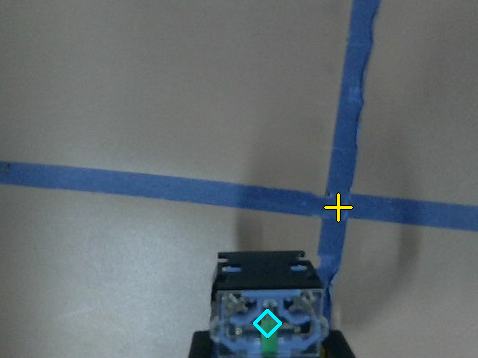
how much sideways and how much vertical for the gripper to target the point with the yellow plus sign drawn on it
right: 1.1 inches, then up: 2.3 inches

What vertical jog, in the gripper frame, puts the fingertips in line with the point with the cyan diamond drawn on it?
up: 0.9 inches

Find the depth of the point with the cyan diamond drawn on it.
around 5.3 inches

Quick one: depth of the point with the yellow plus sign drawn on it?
around 6.3 inches

